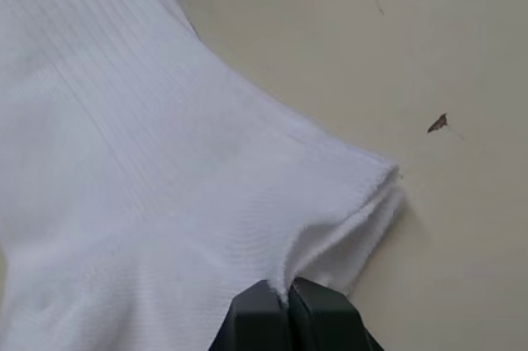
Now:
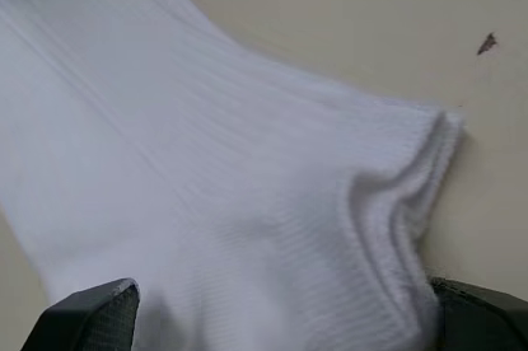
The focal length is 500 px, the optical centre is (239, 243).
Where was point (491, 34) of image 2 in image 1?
[444, 115]
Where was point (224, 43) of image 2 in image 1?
[207, 66]
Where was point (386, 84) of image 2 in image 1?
[342, 140]
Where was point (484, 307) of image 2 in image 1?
on the gripper
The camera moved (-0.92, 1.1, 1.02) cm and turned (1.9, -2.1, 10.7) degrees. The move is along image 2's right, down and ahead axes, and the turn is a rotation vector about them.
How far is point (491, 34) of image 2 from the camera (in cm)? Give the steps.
Same point in image 1: (444, 115)
Lens distortion: small
Without the rotation = (444, 115) rotated by (-1.9, 2.1, -10.7) degrees = (437, 93)
Shift in y = 93 - 34 = 59 px
Pixels from centre = 93 - 243 = -150 px
Depth = (focal length * move down - pixels from centre * move ahead) / shift = (500 * 1.1 - (-150) * 1.02) / 59 = (550 - (-153)) / 59 = 703 / 59 = 11.9 cm
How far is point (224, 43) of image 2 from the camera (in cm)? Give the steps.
Same point in image 1: (207, 66)
Lens distortion: small
Without the rotation = (207, 66) rotated by (-1.9, 2.1, -10.7) degrees = (195, 92)
Shift in y = 92 - 43 = 49 px
Pixels from centre = 92 - 243 = -151 px
Depth = (focal length * move down - pixels from centre * move ahead) / shift = (500 * 1.1 - (-151) * 1.02) / 49 = (550 - (-154.02)) / 49 = 704.02 / 49 = 14.4 cm
